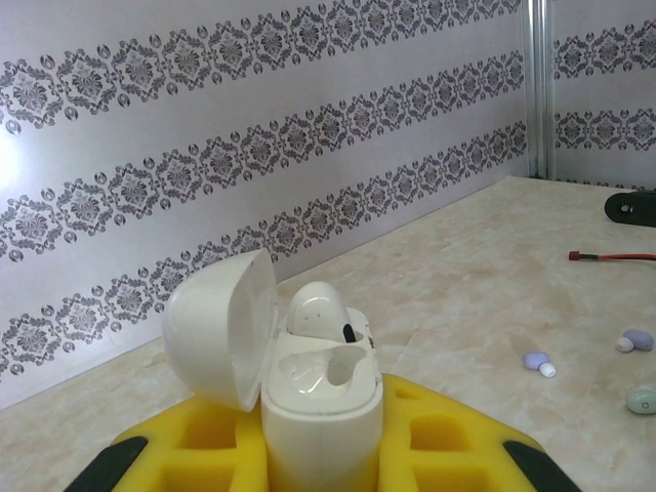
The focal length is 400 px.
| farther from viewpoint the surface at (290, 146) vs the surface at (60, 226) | surface at (290, 146) |
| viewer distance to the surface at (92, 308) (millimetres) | 525 |
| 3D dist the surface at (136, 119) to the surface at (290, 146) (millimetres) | 210 |
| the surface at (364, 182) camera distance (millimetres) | 675 |
